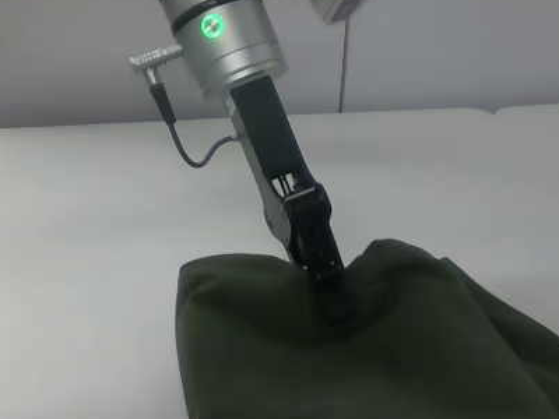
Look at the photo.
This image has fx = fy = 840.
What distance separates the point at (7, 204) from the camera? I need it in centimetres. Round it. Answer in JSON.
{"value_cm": 68}
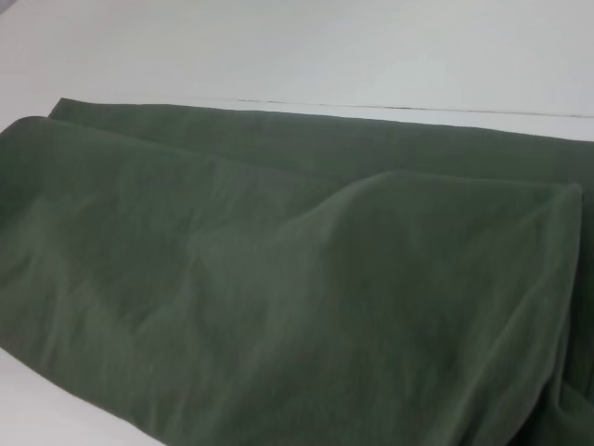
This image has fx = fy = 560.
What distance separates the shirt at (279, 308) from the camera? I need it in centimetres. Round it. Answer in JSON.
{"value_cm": 32}
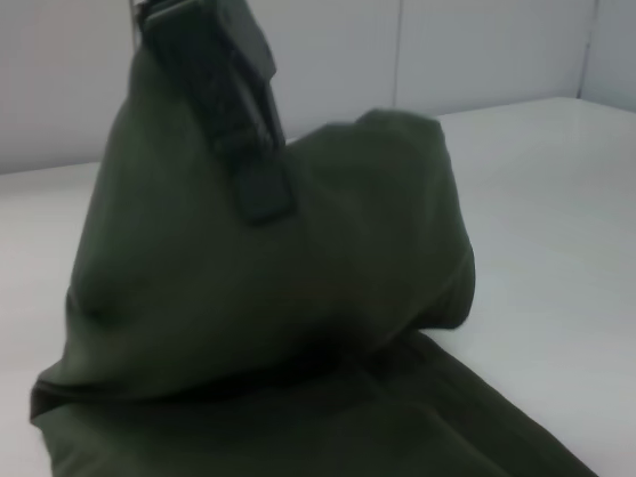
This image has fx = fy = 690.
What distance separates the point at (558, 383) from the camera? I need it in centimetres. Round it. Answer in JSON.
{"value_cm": 44}
